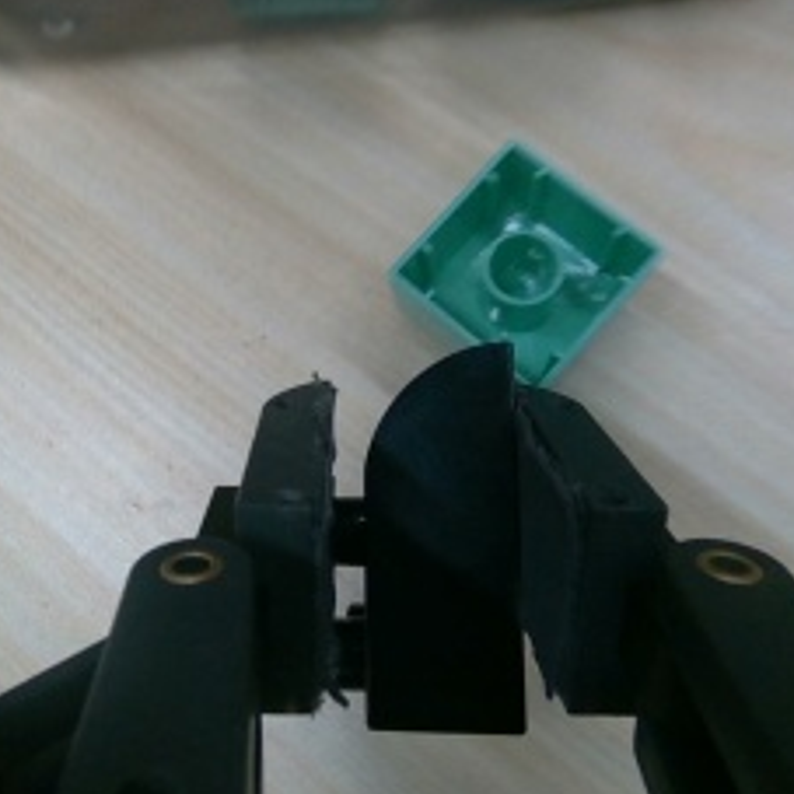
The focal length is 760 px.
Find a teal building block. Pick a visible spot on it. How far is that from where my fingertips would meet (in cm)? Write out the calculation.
Where the fingertips would meet: pixel (412, 439), depth ≈ 11.2 cm
Teal building block: pixel (526, 264), depth ≈ 13.3 cm
Forward = object depth − fingertip depth = 13.3 − 11.2 = 2.1 cm
Right of the fingertips ≈ 2.2 cm
Down from the fingertips ≈ -2.9 cm
Straight-line distance = √(forward² + right² + down²) = √(2.1² + 2.2² + (-2.9)²) = 4.2 cm
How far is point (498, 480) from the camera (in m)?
0.092
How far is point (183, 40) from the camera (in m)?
0.166
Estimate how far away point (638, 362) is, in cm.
14.0
